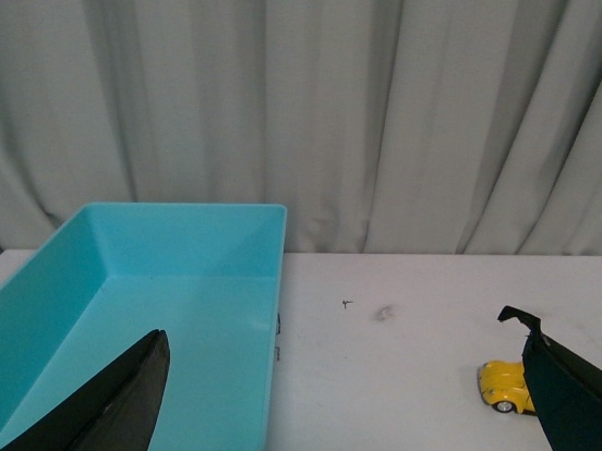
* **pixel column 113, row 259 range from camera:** 543 mm
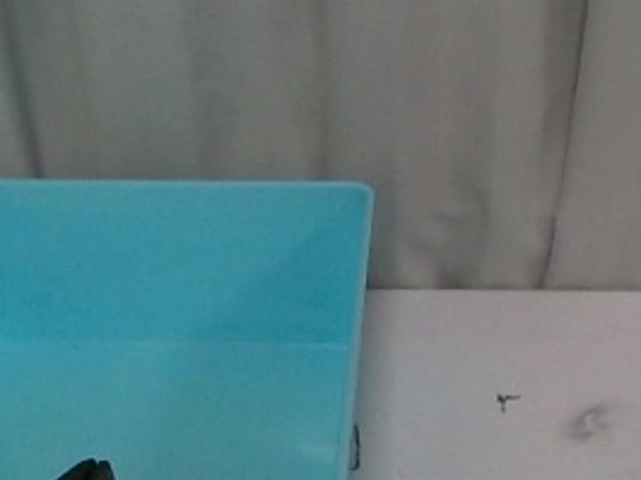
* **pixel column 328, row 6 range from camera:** 494 mm
